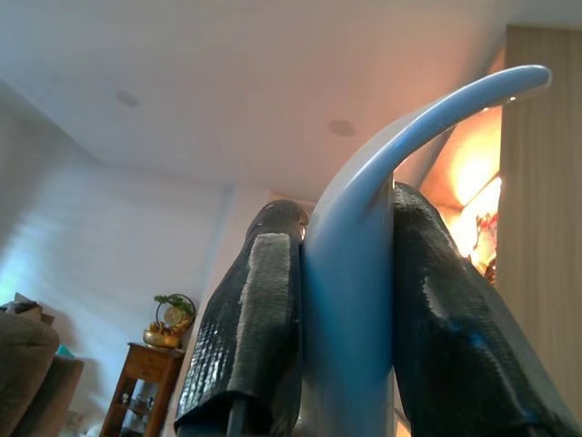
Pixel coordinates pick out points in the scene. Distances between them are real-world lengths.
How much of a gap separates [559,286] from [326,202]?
42.05 inches

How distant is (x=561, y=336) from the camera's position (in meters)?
0.859

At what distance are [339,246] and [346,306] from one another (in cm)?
1.2

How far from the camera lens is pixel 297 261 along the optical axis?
0.067 m

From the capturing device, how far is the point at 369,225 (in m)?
0.069

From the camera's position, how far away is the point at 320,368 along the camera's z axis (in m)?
0.072

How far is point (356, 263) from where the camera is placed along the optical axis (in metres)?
0.068

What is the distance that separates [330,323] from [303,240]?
17 mm

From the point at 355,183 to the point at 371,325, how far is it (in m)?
0.028

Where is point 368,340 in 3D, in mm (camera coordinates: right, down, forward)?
(15, 25, 71)

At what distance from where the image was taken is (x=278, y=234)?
0.074m

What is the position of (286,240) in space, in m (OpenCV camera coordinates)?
(-0.001, 0.006, 0.072)

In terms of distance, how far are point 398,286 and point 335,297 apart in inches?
0.49

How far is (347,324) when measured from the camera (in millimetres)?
70

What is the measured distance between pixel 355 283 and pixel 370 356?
0.61 inches

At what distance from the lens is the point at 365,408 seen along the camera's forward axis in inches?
2.87

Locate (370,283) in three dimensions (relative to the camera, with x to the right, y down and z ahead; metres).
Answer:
(0.015, 0.014, 0.069)

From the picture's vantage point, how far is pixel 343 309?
0.069m
